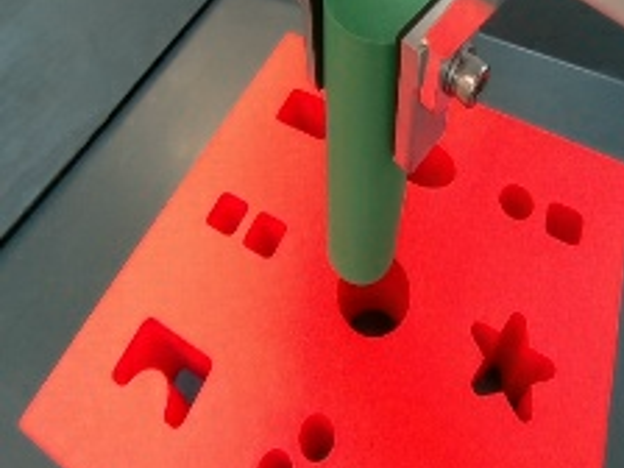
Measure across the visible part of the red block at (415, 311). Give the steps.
True size ≈ 24.1 cm
Opposite edges: (116, 280), (618, 332)
Apparent size = √((618 − 116)² + (332 − 280)²) = 505 px
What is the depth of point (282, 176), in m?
0.245
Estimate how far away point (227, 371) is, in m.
0.194
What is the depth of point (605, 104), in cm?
33.0
